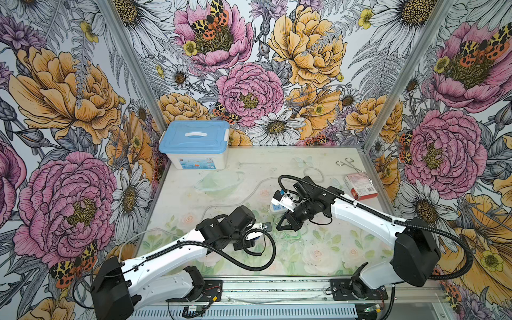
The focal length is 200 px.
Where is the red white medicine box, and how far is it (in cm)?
(361, 188), 100.2 cm
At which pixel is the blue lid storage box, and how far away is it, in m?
(190, 151), 0.990 m
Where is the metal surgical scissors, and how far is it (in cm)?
(349, 161), 117.1 cm
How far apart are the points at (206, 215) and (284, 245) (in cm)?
38.4
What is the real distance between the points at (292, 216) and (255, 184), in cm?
41.1
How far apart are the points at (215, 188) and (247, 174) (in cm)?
18.6
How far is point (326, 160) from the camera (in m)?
1.194
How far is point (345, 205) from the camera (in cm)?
55.6
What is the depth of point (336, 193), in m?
0.605
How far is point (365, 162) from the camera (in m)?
1.196
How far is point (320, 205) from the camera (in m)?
0.603
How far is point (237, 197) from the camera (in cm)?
101.1
